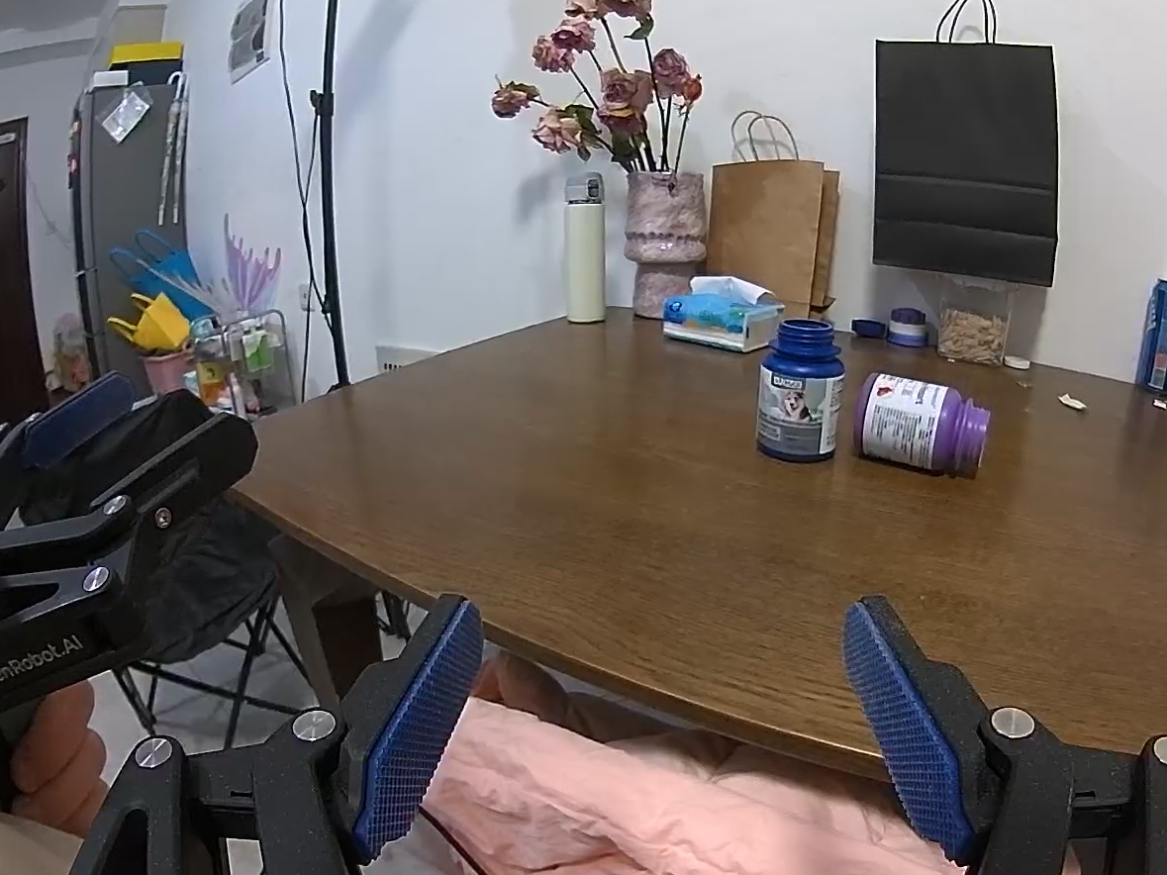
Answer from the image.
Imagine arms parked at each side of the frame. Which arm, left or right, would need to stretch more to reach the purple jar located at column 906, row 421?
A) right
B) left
B)
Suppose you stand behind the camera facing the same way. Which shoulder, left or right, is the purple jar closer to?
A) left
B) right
B)
